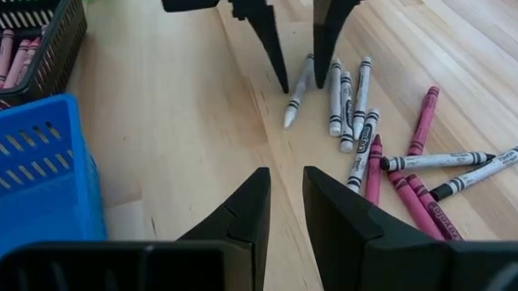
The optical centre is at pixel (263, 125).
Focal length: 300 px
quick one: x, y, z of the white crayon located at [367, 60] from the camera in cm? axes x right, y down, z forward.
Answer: (9.7, -5.9, 27.3)
